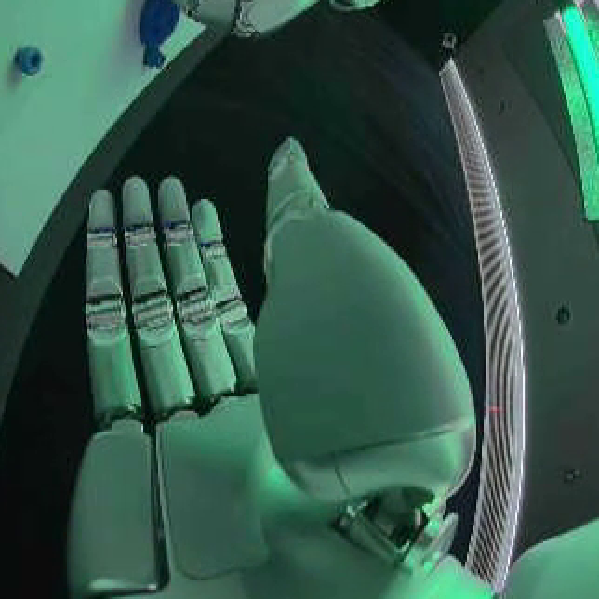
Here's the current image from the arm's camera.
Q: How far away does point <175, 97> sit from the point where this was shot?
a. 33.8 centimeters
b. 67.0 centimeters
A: a. 33.8 centimeters
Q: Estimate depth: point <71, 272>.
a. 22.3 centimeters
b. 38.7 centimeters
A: a. 22.3 centimeters
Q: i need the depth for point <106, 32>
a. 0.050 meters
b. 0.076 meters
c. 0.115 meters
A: c. 0.115 meters
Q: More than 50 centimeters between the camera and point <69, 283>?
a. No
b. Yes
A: a. No
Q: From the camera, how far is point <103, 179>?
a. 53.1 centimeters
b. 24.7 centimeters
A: b. 24.7 centimeters
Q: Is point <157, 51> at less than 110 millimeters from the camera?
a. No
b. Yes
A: a. No
